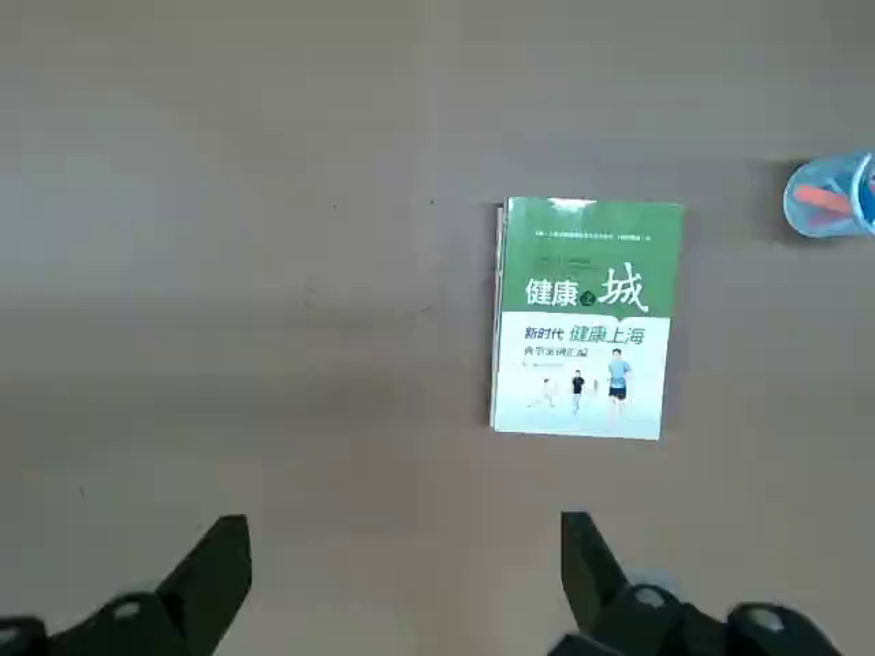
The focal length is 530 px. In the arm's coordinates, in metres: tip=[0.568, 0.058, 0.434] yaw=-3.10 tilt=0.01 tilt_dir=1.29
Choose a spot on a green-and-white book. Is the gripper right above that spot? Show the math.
Green-and-white book: pixel (587, 317)
Going straight down, the gripper lands at: (434, 330)
Gap right in the picture ≈ 0.156 m
Gap up in the picture ≈ 0.018 m
Picture right, in the arm's axes = (cos(yaw), sin(yaw)) = (cos(-3.10), sin(-3.10)) = (-0.999, -0.042)
Picture up, in the arm's axes = (-sin(yaw), cos(yaw)) = (0.042, -0.999)
Move = gap right · picture right + gap up · picture up = 0.156 · (-0.999, -0.042) + 0.018 · (0.042, -0.999) = (-0.155, -0.025) m
Goal = tip + move = (0.568, 0.058) + (-0.155, -0.025) = (0.413, 0.033) m
Length of the move = √((-0.155)² + (-0.025)²) = 0.157 m
Lined up (within 0.02 m)? 0.157 ≥ 0.02, so no
